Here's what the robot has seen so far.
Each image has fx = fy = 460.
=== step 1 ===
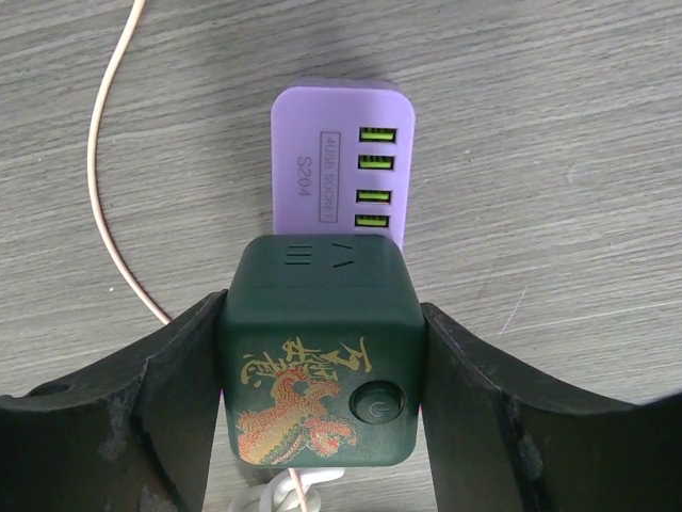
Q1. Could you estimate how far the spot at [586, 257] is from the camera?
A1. Relative to the camera, the spot at [586, 257] sits at a depth of 21.1 cm.

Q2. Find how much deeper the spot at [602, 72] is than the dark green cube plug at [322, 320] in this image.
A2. From the camera, the spot at [602, 72] is more distant than the dark green cube plug at [322, 320] by 5.8 cm.

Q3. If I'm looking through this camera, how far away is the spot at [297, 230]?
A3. The scene depth at the spot at [297, 230] is 16.5 cm.

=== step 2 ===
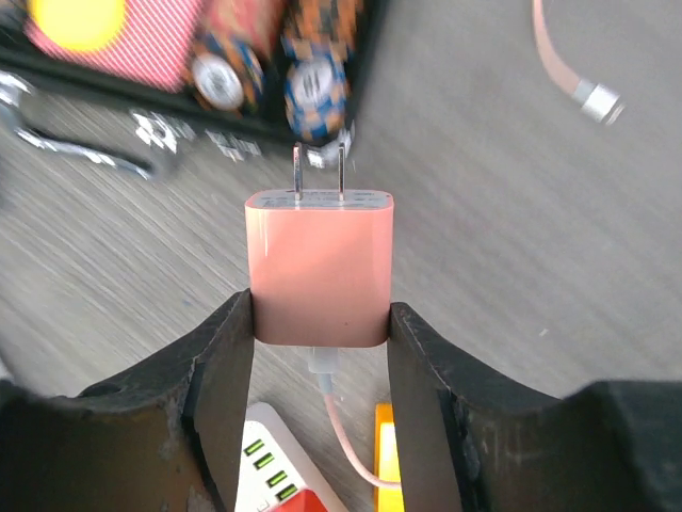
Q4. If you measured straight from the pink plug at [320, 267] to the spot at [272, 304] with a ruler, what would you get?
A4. The distance of the pink plug at [320, 267] from the spot at [272, 304] is about 1.8 cm.

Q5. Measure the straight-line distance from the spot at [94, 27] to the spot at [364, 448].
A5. Taking depth into account, the spot at [94, 27] and the spot at [364, 448] are 29.5 cm apart.

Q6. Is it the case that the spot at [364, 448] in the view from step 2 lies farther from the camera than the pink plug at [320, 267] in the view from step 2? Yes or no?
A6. Yes

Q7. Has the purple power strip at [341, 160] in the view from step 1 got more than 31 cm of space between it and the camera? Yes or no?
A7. No

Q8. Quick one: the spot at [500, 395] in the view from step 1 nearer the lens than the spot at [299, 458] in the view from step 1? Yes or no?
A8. Yes

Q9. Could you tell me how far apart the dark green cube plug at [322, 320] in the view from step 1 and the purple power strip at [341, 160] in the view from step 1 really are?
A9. The dark green cube plug at [322, 320] in the view from step 1 and the purple power strip at [341, 160] in the view from step 1 sit about 6.1 cm from each other.

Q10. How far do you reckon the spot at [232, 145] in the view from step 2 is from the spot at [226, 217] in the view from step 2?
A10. Straight-line distance, the spot at [232, 145] in the view from step 2 to the spot at [226, 217] in the view from step 2: 5.3 cm.

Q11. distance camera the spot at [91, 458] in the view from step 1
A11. The spot at [91, 458] in the view from step 1 has a depth from the camera of 6.3 cm.

